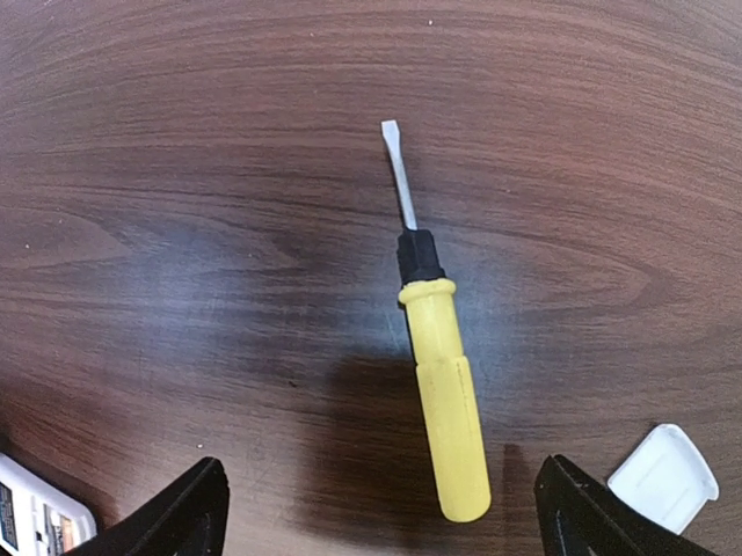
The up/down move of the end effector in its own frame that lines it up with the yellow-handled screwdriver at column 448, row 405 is 0.4 centimetres up.
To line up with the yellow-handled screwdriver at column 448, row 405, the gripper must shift right.
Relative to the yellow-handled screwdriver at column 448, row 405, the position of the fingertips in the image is lower.
